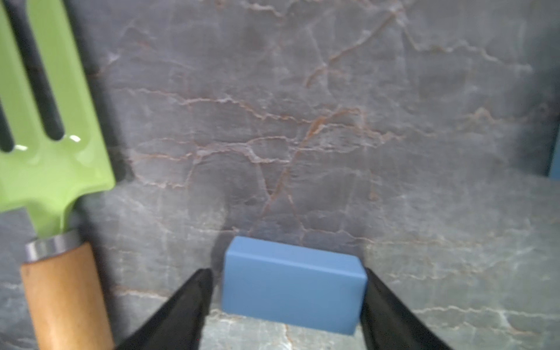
(1) Distance between the small light-blue flat rectangular brick at pixel 292,284 and the grey marbled tabletop at pixel 332,120 please
(Unit: cm)
Solution: They're about 6.8 cm apart.
(2) the depth at the grey marbled tabletop at pixel 332,120, in cm?
Solution: Close to 8.6 cm.
(3) Report the point-to-point distance between the wooden handle at pixel 67,300 and the surface at 86,187. (Unit: cm)
Solution: 4.4 cm or so.
(4) Tell me the distance from the camera to the wooden handle at pixel 67,300. (Unit: cm)
Solution: It's about 8.2 cm away.
(5) Is the surface at 220,68 less than 4 cm from the camera? Answer yes or no.
Solution: No
(6) Distance from the surface at 313,170 to the surface at 220,68, in cm?
Solution: Straight line: 5.8 cm.
(7) Can you tell how far the small light-blue flat rectangular brick at pixel 292,284 is from the camera, in cm?
Solution: Looks like 8.3 cm.
(8) What's the depth to the surface at 313,170, in cm?
Solution: Somewhere near 9.0 cm.
